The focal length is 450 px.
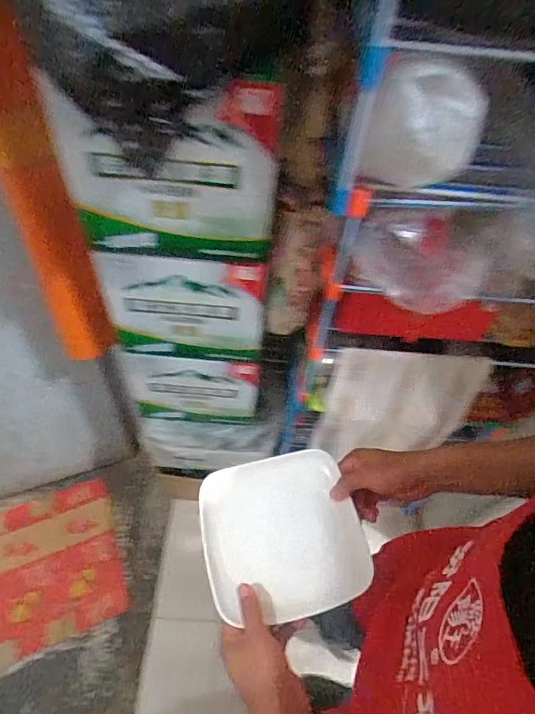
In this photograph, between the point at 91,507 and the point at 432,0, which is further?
the point at 91,507

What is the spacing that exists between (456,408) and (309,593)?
0.655 m

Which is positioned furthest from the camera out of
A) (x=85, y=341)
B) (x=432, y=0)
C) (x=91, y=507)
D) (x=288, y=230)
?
(x=91, y=507)

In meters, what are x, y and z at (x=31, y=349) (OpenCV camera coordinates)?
(-0.601, -0.020, 1.135)

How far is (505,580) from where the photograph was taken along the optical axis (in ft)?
0.876

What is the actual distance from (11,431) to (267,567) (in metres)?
1.127

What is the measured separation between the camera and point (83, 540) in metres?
1.580

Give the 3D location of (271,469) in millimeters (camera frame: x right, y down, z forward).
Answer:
(6, 153, 608)

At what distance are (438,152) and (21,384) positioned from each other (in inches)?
45.82

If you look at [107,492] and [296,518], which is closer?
[296,518]

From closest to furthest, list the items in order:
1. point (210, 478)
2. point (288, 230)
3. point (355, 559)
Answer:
point (355, 559), point (210, 478), point (288, 230)

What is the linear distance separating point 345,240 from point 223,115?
0.769 ft

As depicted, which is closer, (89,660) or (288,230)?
(288,230)

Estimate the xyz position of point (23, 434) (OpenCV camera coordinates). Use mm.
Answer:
(-757, 240, 1382)

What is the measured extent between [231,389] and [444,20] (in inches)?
31.23

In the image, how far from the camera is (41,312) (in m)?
1.031

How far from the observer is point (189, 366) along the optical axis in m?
0.996

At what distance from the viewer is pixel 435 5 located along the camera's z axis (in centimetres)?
44.6

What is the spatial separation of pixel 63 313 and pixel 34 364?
378 millimetres

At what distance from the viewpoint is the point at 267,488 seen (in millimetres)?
596

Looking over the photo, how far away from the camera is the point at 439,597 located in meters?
0.426

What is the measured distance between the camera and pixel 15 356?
44.88 inches

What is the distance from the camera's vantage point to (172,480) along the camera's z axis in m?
1.688
